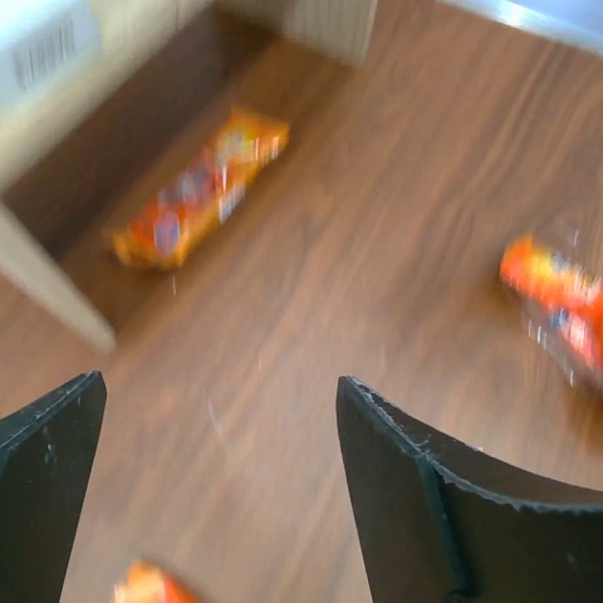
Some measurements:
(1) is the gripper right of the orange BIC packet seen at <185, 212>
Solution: yep
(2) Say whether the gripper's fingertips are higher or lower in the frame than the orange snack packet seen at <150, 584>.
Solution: higher
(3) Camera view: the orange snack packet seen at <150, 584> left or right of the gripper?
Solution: left
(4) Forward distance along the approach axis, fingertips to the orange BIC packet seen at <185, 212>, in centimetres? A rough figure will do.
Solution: about 25 cm
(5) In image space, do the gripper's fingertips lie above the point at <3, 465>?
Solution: yep
